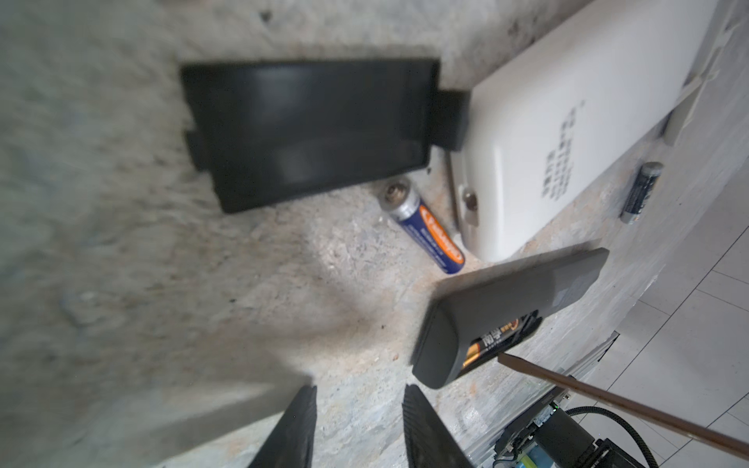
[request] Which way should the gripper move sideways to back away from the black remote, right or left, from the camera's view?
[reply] left
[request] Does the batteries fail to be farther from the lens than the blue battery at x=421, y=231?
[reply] no
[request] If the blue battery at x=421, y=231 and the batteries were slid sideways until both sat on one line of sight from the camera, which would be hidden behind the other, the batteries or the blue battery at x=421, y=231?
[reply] the batteries
